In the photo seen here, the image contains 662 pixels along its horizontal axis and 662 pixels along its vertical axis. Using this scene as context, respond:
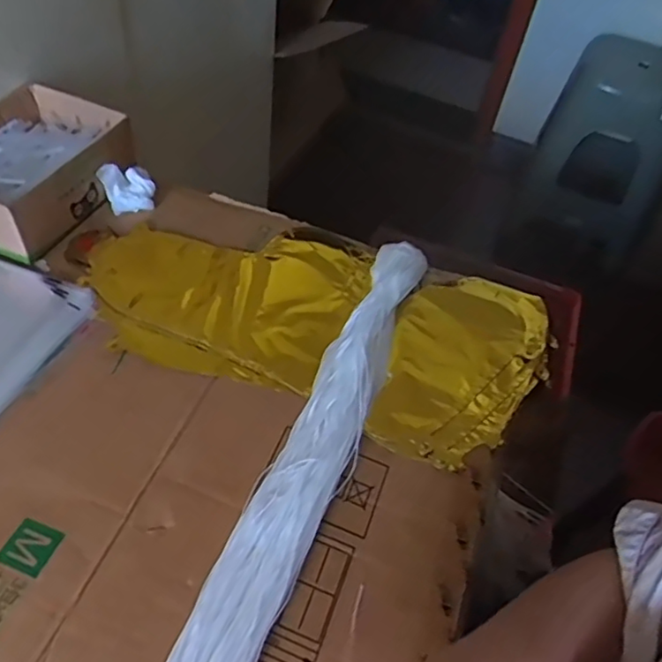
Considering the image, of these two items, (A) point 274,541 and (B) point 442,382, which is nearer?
(A) point 274,541

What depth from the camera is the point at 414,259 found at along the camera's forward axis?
65.0cm

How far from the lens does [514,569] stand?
83.5 centimetres

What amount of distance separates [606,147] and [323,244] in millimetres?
1854

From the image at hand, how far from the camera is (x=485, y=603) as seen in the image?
0.86 meters

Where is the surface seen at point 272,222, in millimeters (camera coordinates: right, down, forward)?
(-65, -120, 695)

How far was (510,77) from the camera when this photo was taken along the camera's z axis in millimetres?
2434

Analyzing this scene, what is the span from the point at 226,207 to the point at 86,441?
323 millimetres

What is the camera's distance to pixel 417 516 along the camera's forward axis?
499mm

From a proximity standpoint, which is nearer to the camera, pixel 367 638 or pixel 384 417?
pixel 367 638

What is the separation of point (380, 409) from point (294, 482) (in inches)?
4.54

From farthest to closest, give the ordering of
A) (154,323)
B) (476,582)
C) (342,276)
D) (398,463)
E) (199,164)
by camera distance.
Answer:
(199,164), (476,582), (342,276), (154,323), (398,463)

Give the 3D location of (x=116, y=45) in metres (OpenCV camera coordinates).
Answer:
(-0.288, -0.384, 0.846)

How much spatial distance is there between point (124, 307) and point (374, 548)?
12.36 inches

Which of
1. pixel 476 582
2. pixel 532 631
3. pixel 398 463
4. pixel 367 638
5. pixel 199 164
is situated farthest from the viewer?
pixel 199 164

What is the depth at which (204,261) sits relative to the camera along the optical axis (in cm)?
62.7

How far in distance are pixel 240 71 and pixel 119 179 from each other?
0.83m

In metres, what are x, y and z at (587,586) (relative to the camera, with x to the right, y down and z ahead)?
(0.166, 0.166, 0.408)

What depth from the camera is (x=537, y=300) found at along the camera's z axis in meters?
0.68

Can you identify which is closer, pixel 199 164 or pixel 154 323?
pixel 154 323

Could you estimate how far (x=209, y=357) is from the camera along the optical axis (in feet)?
1.84

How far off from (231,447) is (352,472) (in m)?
0.10

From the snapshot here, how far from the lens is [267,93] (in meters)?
1.41
